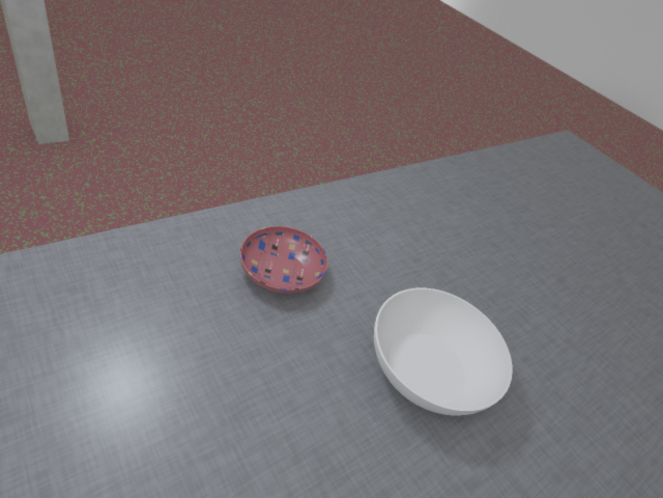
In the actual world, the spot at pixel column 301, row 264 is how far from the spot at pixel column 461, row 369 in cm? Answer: 32.4
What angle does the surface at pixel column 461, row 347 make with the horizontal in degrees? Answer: 45
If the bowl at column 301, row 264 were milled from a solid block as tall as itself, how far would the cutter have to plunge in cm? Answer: 3.4
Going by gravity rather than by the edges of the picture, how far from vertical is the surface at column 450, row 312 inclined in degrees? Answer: 28
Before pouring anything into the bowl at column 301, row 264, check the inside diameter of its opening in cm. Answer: 14.7
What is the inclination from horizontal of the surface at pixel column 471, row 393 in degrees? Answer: 46
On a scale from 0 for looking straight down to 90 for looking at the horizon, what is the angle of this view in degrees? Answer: 48
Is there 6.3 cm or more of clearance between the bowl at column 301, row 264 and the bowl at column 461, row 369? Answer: Yes.
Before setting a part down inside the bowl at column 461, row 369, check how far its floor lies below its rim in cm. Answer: 6.7
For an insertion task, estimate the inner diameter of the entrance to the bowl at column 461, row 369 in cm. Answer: 20.8
